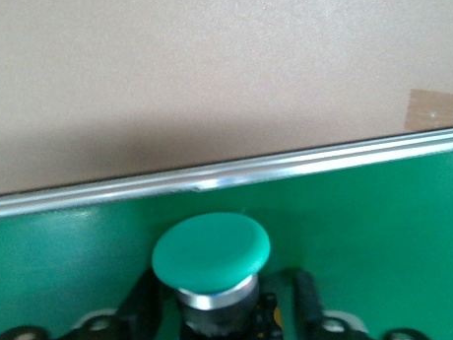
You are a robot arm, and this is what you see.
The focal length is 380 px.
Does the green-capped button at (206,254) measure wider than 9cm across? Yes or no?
no
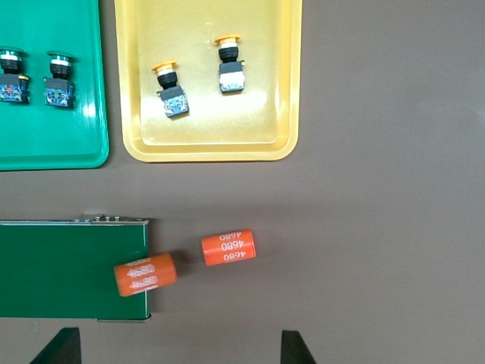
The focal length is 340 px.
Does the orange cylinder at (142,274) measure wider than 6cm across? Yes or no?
no
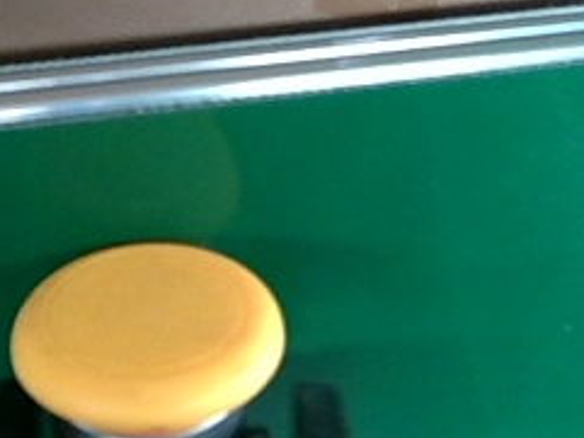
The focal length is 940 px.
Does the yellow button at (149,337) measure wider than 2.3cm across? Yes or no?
yes
